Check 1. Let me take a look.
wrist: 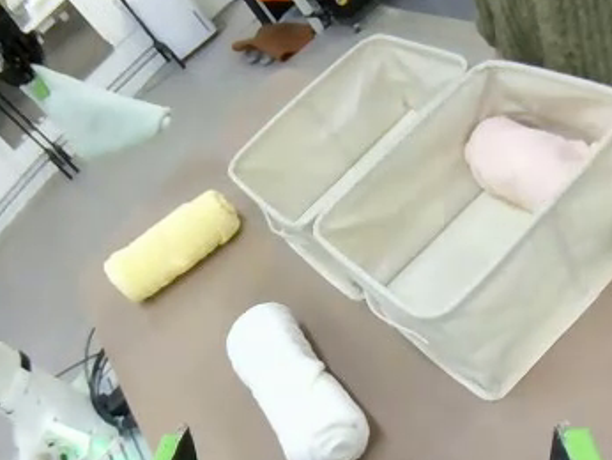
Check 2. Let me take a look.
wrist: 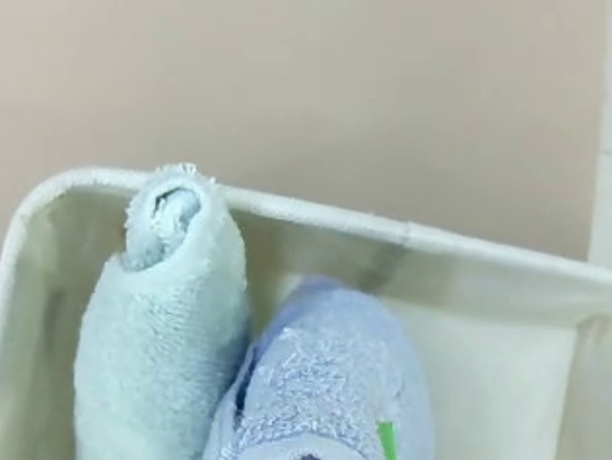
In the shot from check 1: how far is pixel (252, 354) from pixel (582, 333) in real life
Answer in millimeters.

About 344 mm.

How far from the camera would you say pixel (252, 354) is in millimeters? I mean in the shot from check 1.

About 684 mm.

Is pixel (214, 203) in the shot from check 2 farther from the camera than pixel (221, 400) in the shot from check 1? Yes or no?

No.

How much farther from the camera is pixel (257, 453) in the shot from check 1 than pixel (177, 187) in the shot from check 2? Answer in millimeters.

523 mm.

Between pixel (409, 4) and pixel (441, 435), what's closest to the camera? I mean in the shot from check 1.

Pixel (441, 435).

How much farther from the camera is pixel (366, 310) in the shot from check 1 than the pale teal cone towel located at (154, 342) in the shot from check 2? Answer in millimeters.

548 mm.

